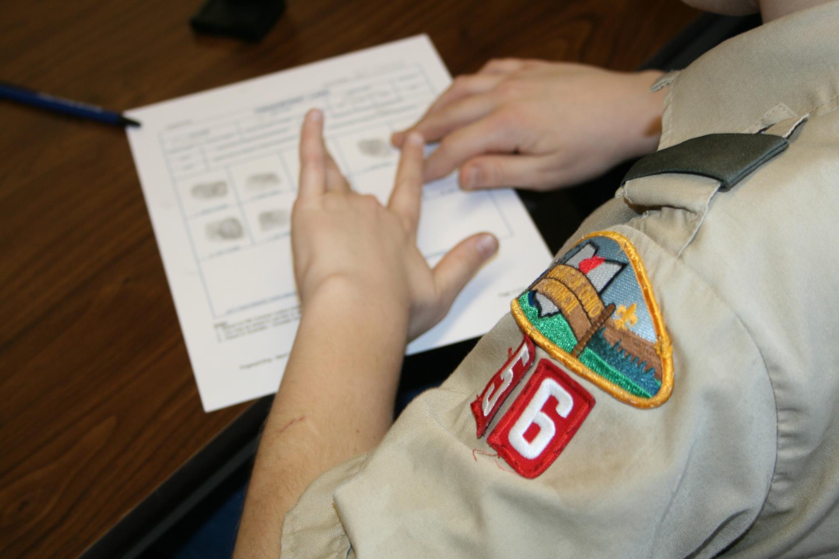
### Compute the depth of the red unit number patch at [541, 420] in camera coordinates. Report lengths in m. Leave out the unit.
0.426

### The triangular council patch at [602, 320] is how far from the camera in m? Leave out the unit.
0.422

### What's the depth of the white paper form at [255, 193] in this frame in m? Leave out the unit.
0.680

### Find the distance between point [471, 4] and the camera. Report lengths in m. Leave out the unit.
0.781

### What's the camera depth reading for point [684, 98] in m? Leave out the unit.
0.488

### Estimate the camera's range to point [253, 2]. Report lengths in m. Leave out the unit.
0.772

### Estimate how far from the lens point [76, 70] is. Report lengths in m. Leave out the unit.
0.747

